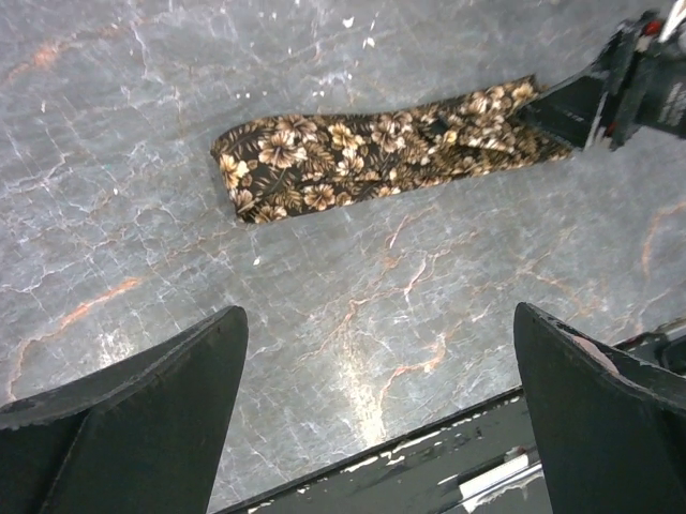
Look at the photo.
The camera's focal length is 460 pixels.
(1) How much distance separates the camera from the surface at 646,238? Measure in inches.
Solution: 18.5in.
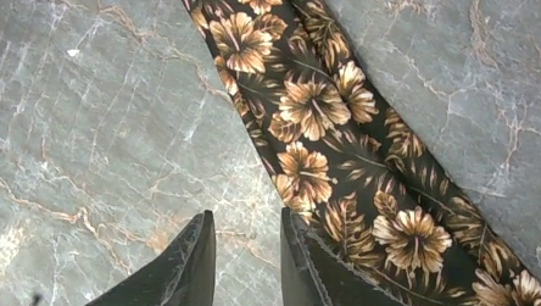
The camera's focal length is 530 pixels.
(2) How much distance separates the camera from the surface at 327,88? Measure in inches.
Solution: 7.8in.
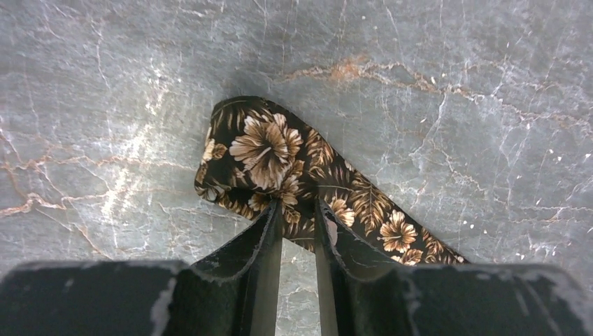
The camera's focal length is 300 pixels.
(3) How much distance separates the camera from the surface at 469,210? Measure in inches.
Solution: 7.7in.
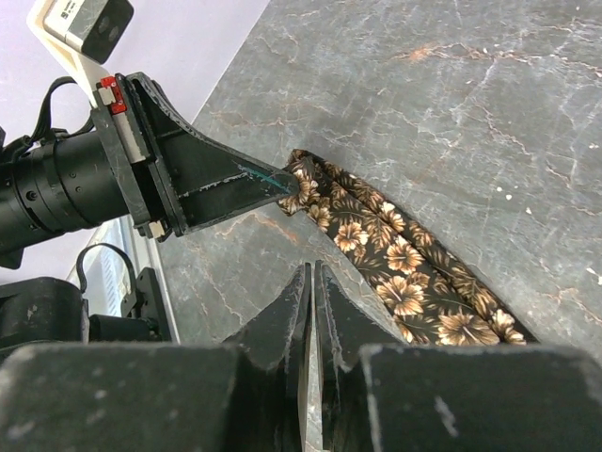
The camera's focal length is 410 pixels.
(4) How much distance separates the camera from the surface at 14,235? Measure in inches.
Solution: 9.8in.
